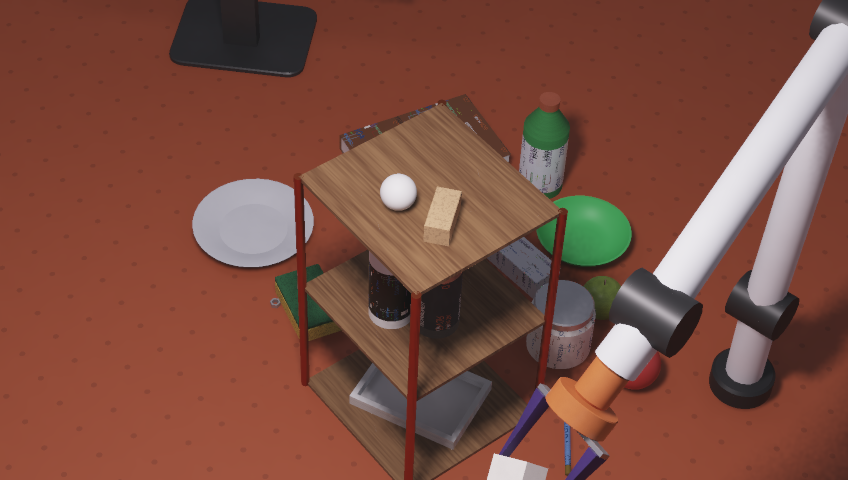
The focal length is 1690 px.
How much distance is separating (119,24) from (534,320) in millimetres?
1026

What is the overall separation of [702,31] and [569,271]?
0.59 m

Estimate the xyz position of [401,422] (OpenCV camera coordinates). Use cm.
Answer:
(-3.0, 24.1, 223.5)

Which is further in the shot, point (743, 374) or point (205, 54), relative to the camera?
point (205, 54)

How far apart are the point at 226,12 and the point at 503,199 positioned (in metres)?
0.88

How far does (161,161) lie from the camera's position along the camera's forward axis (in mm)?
2569

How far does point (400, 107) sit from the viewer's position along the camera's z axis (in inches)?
104.94

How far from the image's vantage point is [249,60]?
2714 millimetres

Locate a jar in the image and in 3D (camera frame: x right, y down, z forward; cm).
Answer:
(566,325), at (19.0, 11.4, 225.3)

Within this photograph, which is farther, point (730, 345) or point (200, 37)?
point (200, 37)

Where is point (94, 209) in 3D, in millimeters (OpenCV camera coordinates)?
(-487, -45, 2498)

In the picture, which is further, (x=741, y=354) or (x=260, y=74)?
(x=260, y=74)

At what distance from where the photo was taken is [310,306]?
2.34m

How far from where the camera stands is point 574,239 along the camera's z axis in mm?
2481

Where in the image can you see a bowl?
(589, 232)

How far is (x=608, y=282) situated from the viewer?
2.36 m

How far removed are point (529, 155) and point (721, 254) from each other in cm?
76.6

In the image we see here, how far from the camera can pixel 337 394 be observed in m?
2.27

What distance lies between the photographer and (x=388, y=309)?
81.57 inches
